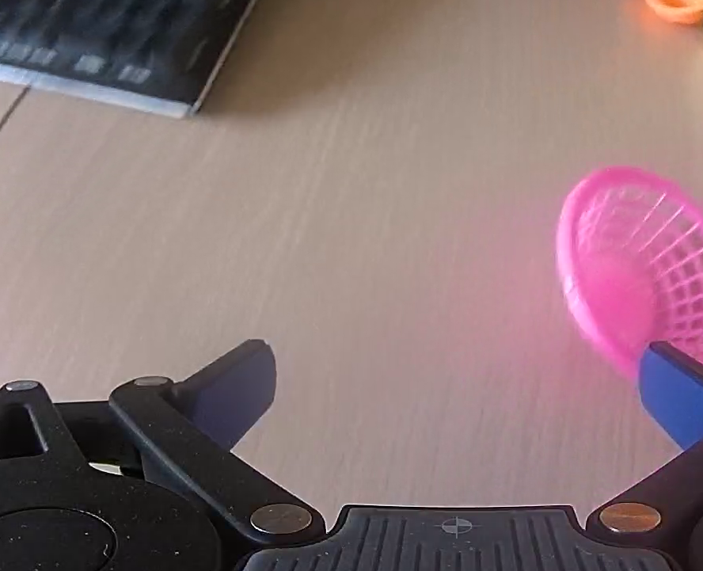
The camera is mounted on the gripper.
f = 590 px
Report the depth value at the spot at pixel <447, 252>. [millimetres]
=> 222 millimetres
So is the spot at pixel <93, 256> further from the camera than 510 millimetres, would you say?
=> no
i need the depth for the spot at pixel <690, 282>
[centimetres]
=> 19.6 centimetres
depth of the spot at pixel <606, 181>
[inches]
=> 7.6 inches
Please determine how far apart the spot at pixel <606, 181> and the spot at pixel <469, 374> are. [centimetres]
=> 8.4 centimetres
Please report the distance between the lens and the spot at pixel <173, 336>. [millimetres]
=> 210 millimetres
